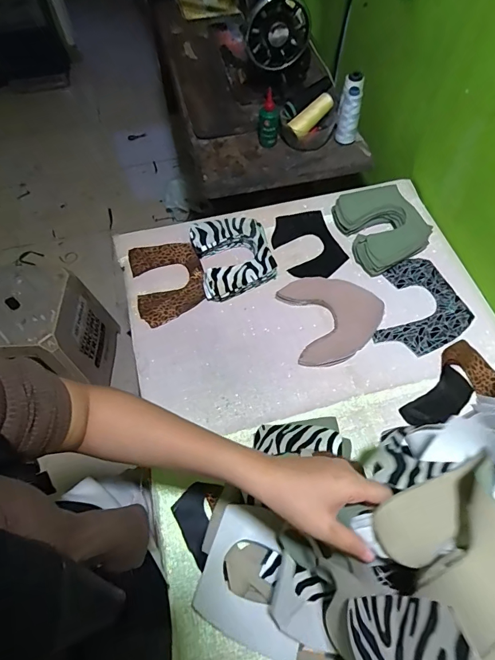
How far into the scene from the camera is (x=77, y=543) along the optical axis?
0.939 ft

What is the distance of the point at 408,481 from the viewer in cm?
35.2

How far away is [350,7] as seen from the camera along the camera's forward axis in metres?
0.85

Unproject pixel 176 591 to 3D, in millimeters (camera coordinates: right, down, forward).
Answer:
(-87, 322, 494)

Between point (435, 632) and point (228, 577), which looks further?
point (228, 577)

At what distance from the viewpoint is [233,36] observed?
3.486 feet

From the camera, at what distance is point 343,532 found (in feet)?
1.10

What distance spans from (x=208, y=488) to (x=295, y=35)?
877 mm

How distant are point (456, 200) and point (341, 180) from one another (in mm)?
254

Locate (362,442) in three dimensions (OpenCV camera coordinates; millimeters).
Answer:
(166, 161, 576)

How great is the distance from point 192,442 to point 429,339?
0.46 m

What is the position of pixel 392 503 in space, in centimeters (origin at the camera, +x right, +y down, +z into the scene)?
(12.3, 14.8, 34.1)

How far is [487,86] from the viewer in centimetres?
60.5

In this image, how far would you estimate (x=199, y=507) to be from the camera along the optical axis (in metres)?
0.54

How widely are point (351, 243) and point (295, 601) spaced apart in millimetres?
576

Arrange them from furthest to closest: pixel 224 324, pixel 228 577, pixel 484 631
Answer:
pixel 224 324 > pixel 228 577 > pixel 484 631

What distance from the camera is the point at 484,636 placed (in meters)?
0.25

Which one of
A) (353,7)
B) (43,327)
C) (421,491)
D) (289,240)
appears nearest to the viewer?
(421,491)

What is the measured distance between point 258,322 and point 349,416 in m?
0.21

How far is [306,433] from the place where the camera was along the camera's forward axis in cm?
55.4

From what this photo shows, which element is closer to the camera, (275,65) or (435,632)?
(435,632)

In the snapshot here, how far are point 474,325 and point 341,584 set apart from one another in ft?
1.53

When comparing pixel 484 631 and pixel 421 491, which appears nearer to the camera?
pixel 484 631
